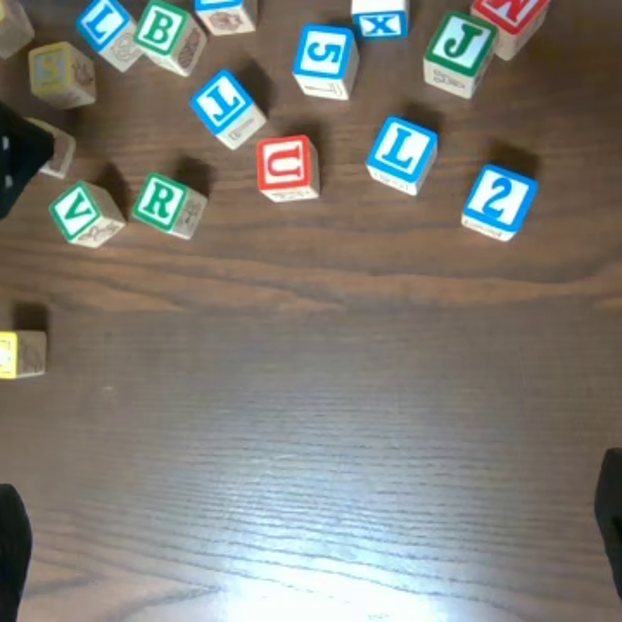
From the lens, the green block at (165, 196) is about 33.9 centimeters away.
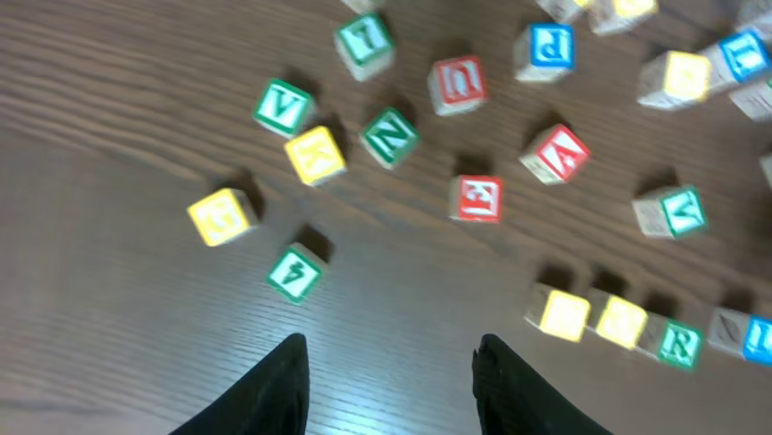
From the lens, the green block at (390, 138) is about 26.5 centimeters away.
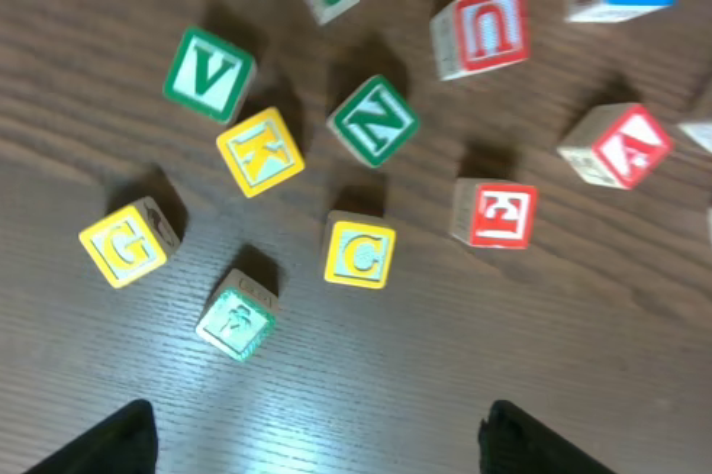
From the lens, the green block at (212, 73) is about 19.8 centimeters away.
